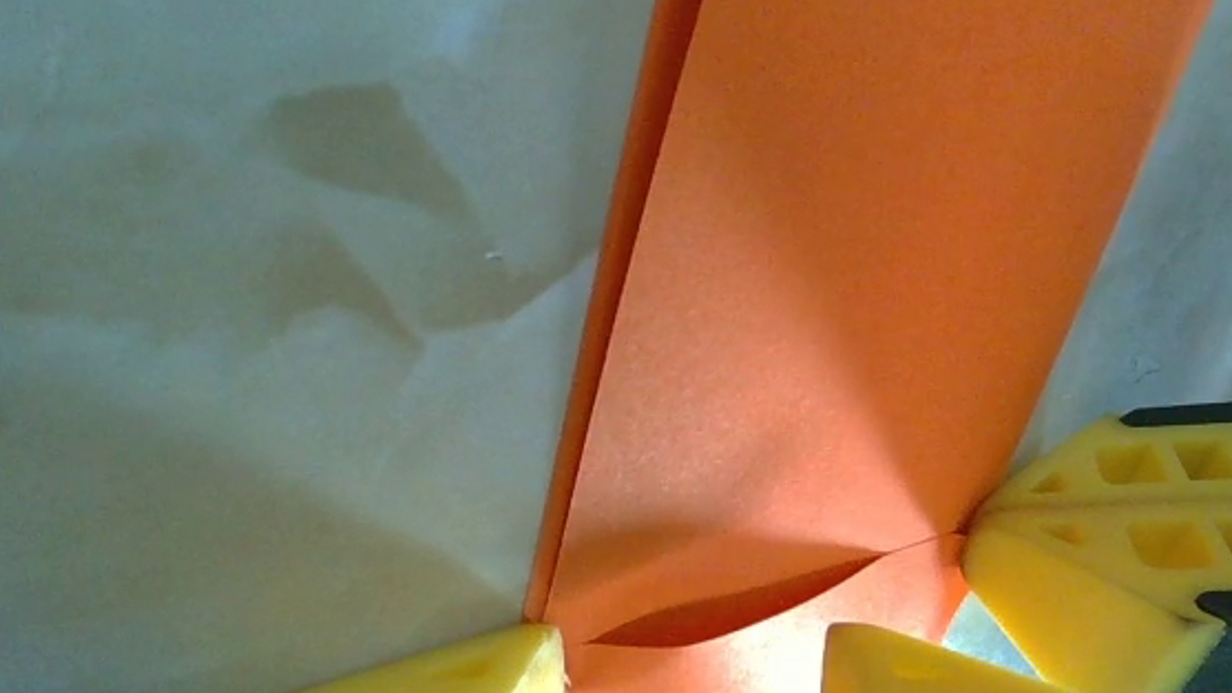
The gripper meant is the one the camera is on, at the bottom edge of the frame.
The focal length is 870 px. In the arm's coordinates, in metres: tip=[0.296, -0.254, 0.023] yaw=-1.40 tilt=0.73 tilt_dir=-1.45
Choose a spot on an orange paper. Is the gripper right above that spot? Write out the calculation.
Orange paper: pixel (932, 12)
Where the gripper would land: (630, 614)
Error right in the picture ≈ 0.042 m
Error up in the picture ≈ 0.062 m
Picture right, in the arm's axes = (cos(yaw), sin(yaw)) = (cos(-1.40), sin(-1.40)) = (0.170, -0.985)
Picture up, in the arm's axes = (-sin(yaw), cos(yaw)) = (0.985, 0.170)
Move = error right × picture right + error up × picture up = 0.042 × (0.170, -0.985) + 0.062 × (0.985, 0.170) = (0.068, -0.031) m
New position = tip + move = (0.296, -0.254) + (0.068, -0.031) = (0.364, -0.285) m
Distance to move = √(0.068² + (-0.031)²) = 0.075 m
Lined up (within 0.02 m)? 0.075 ≥ 0.02, so no
